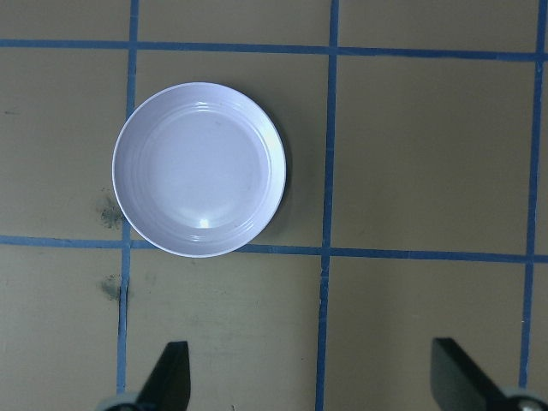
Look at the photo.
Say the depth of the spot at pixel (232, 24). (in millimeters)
470
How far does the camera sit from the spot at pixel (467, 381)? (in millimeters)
116
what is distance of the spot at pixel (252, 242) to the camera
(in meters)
0.471
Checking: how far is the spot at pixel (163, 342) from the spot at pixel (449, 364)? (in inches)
16.3
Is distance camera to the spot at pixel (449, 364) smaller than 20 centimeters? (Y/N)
Y
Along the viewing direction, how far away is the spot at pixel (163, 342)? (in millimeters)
475
